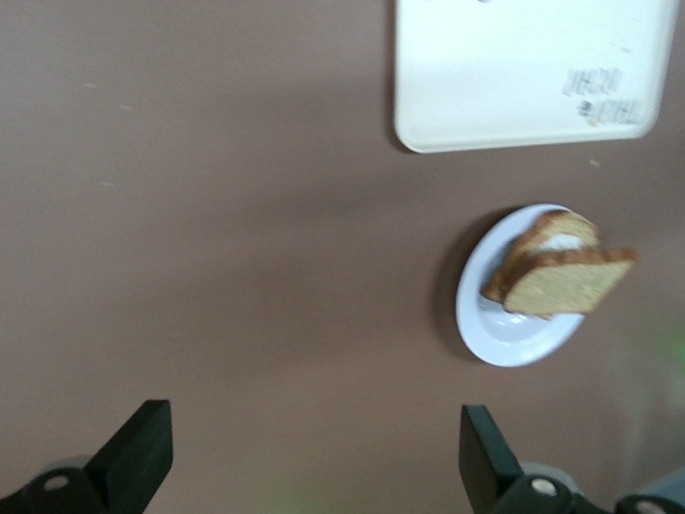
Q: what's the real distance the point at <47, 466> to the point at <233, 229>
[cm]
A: 30.8 cm.
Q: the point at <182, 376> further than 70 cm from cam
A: No.
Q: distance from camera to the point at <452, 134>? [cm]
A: 54.7 cm.
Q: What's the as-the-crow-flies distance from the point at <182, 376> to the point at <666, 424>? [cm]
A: 86.7 cm.
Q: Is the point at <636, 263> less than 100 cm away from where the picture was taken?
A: Yes.
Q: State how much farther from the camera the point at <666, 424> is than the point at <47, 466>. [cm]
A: 38.7 cm.
